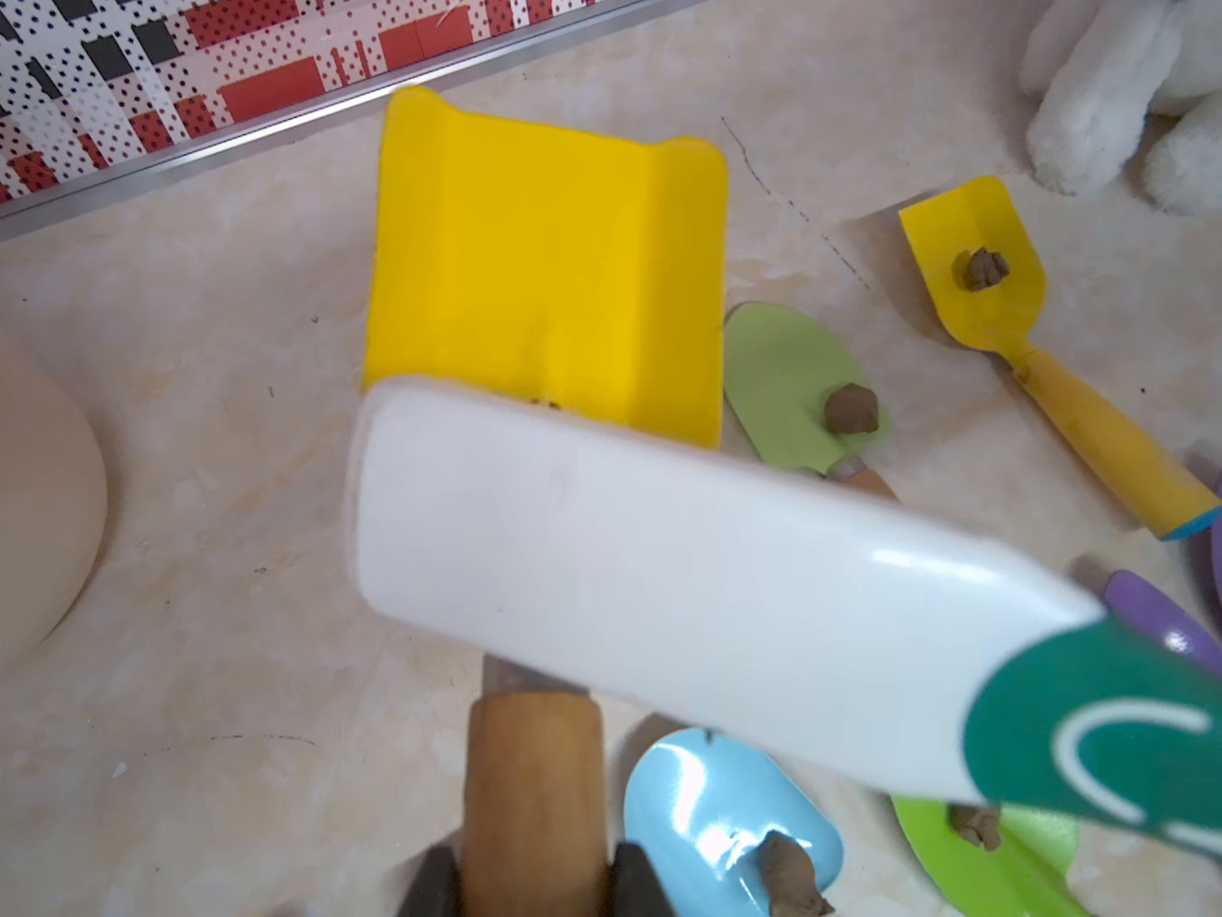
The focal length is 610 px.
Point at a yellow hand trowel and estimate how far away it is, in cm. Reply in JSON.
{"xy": [962, 222], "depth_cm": 33.9}
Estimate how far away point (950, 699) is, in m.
0.067
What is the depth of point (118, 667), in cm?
28.6
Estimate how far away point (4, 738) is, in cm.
27.7
